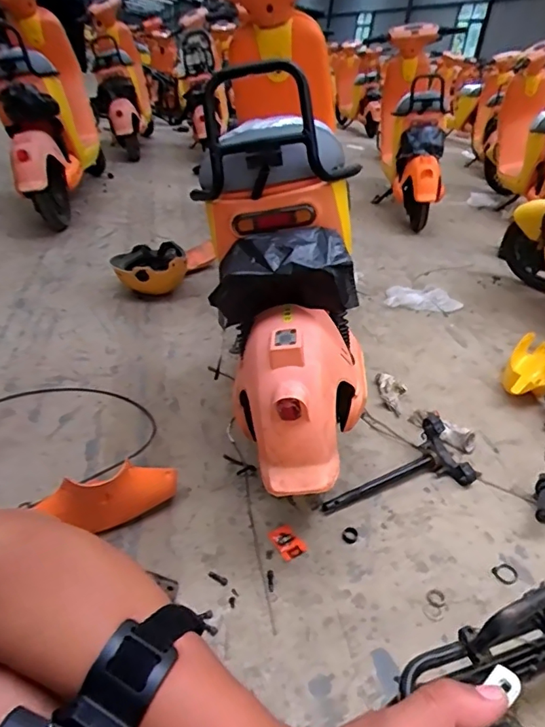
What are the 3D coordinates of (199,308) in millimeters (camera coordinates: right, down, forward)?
(-249, -186, 1694)

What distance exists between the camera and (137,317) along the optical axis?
160.8cm

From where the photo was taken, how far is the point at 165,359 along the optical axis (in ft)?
4.58

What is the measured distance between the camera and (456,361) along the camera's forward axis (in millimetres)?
1651

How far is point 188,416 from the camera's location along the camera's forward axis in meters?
1.22

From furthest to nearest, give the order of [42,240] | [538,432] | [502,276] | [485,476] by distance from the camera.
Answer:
[502,276]
[42,240]
[538,432]
[485,476]

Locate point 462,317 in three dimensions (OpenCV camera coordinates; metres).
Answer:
(0.729, -0.175, 1.913)

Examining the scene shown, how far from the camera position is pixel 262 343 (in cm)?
85.3

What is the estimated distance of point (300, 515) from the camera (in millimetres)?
1014

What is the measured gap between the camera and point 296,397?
0.78 meters

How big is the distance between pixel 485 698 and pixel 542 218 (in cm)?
207.9

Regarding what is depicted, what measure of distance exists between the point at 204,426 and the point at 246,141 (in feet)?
2.11

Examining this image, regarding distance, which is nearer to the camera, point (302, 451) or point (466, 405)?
point (302, 451)

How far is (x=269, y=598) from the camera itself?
865 mm

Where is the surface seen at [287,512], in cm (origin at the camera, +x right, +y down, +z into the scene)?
(3.1, 30.4, 101.7)

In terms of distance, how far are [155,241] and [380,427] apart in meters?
1.44

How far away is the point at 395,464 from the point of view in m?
1.17

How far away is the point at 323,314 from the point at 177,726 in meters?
0.75

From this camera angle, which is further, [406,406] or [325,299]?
[406,406]

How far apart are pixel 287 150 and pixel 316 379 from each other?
381 millimetres

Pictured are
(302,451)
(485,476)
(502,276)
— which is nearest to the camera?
(302,451)

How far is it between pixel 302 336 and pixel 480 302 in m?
1.49

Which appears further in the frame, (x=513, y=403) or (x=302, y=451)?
(x=513, y=403)
